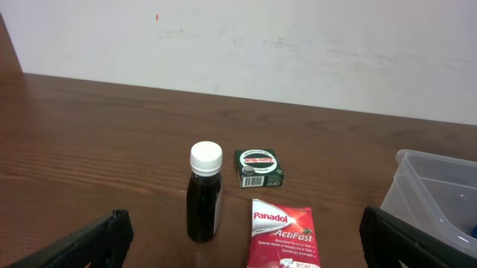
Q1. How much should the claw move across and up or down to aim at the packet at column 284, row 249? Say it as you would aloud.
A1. two inches right, then five inches down

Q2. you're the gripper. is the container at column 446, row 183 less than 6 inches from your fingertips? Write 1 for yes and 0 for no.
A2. 0

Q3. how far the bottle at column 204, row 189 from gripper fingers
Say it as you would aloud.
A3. five inches

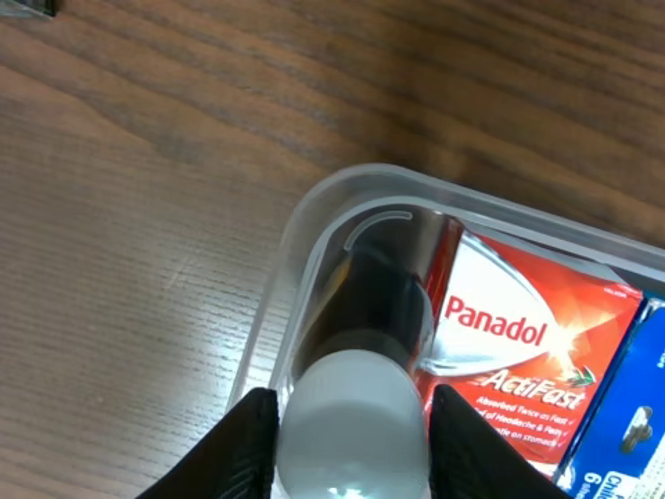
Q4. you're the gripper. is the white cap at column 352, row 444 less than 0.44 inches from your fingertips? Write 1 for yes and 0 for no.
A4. 0

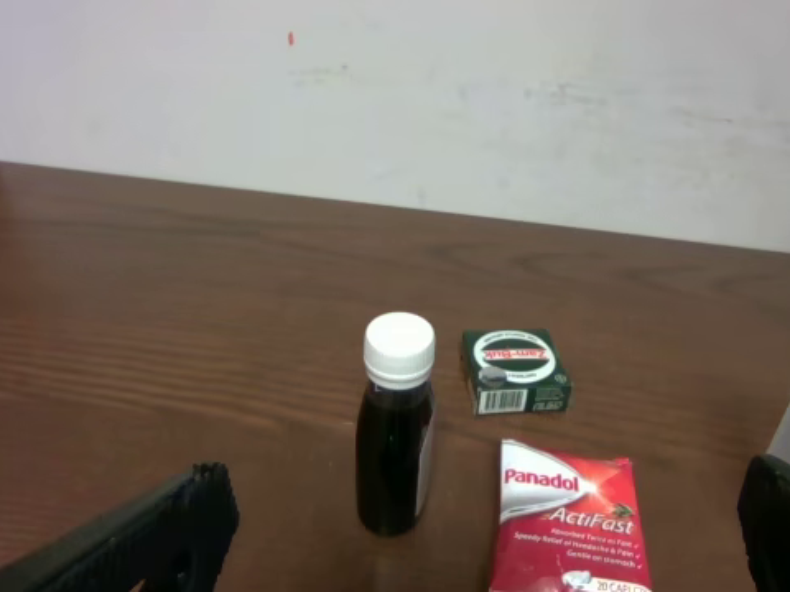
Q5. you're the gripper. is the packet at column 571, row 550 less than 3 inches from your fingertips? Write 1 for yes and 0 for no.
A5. 0

